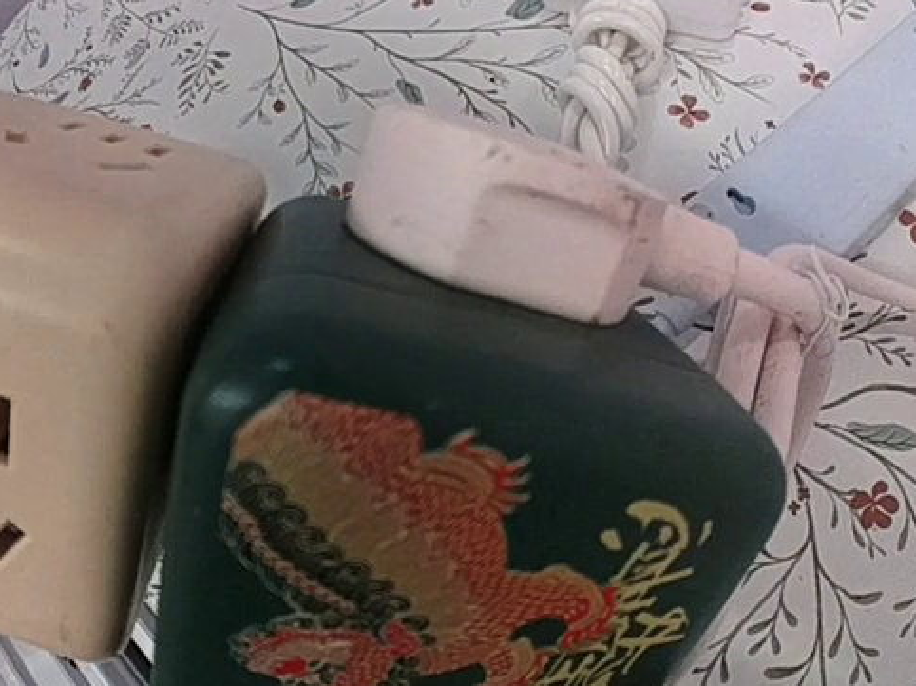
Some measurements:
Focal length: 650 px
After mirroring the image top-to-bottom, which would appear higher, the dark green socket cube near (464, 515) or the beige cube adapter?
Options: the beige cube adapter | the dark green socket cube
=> the dark green socket cube
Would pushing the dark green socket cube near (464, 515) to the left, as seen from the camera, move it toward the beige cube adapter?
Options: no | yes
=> yes
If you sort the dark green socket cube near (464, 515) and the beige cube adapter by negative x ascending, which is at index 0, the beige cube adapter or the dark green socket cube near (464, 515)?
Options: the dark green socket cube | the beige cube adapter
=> the dark green socket cube
